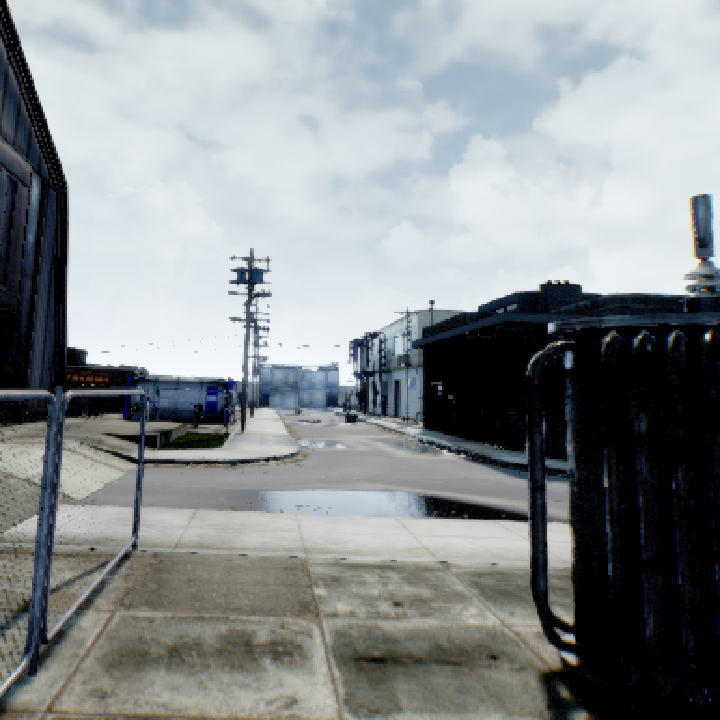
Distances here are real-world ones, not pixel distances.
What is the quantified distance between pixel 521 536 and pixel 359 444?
1954 cm

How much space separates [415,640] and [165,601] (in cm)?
259

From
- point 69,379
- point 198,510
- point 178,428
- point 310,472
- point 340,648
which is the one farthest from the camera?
point 69,379

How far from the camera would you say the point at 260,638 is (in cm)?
569

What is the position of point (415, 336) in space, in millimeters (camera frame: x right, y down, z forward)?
(4661, -2360, 55955)

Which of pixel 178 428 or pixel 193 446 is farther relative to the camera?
pixel 178 428

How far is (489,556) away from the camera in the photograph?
9349 millimetres

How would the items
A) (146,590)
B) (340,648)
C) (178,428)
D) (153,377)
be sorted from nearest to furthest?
(340,648) < (146,590) < (178,428) < (153,377)

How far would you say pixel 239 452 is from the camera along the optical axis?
21711 mm

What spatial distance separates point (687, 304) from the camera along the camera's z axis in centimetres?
522

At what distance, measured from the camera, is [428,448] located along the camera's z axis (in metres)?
30.1

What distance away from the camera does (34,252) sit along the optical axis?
76.8 ft

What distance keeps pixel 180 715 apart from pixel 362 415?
63.8 metres

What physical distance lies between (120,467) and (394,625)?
42.1ft

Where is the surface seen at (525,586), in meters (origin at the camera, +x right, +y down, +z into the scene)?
(1.94, 2.73, 8.03)

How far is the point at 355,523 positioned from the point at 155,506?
4.28 meters

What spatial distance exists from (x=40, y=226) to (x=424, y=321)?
3681 centimetres

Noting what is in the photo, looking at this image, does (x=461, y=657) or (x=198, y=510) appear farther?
(x=198, y=510)

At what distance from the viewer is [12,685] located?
4392 mm

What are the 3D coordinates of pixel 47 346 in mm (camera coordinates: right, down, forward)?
(-14448, -633, 25801)

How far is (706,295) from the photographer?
16.9ft

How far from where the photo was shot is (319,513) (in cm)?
1262

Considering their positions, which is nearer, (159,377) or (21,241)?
(21,241)
